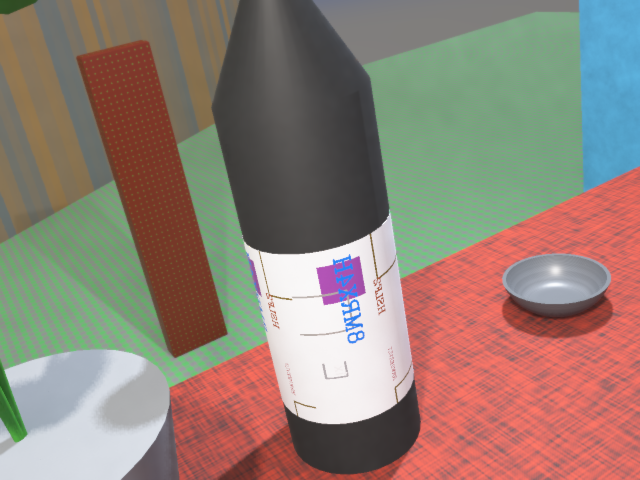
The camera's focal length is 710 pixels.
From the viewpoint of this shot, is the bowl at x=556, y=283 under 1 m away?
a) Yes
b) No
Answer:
a) Yes
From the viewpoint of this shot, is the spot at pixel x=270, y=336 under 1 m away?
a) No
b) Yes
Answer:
b) Yes
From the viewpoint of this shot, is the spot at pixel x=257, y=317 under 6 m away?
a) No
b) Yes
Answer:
b) Yes
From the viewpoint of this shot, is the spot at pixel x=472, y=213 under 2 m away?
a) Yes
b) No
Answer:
b) No
